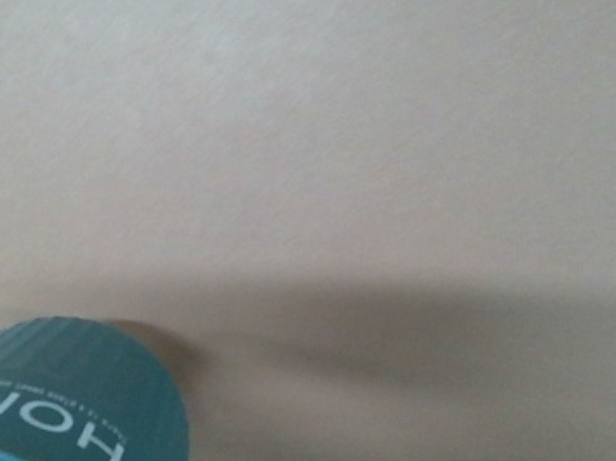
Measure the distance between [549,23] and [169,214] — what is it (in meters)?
0.128

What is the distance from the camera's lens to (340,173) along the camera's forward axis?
0.713 feet

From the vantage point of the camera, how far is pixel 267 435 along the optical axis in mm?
224

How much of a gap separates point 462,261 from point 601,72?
0.068m

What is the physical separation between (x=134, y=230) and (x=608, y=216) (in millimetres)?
148

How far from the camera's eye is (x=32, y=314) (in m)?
0.219

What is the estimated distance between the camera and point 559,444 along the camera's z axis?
226mm

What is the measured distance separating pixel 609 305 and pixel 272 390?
0.110 metres

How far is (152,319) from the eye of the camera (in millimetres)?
220

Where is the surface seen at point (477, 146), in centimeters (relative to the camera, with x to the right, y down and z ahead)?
(5.1, -2.5, 21.8)

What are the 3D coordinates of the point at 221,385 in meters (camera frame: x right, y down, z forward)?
(-0.029, 0.052, 0.223)

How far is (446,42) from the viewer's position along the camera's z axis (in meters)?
0.215

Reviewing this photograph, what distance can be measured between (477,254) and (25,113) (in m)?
0.152

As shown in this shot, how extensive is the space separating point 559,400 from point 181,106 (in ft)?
0.505

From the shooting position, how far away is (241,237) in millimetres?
218

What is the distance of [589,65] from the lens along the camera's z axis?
8.51 inches

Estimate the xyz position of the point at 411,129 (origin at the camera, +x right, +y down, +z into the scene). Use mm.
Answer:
(31, -30, 217)

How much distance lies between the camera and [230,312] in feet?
0.723
